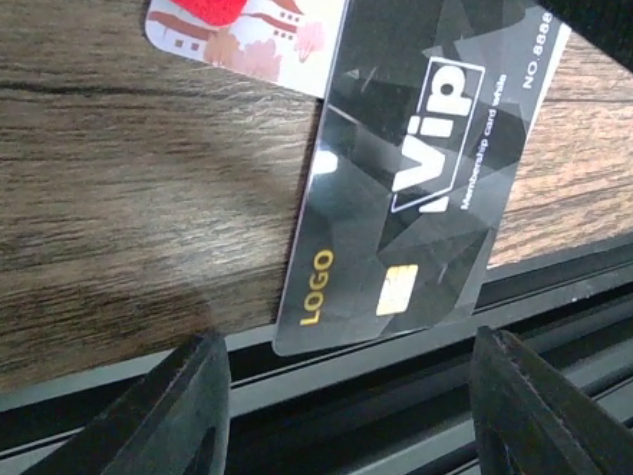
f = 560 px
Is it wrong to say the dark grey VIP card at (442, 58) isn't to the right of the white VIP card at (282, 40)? Yes
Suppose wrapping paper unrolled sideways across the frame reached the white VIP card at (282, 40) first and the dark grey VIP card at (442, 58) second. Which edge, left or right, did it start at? Left
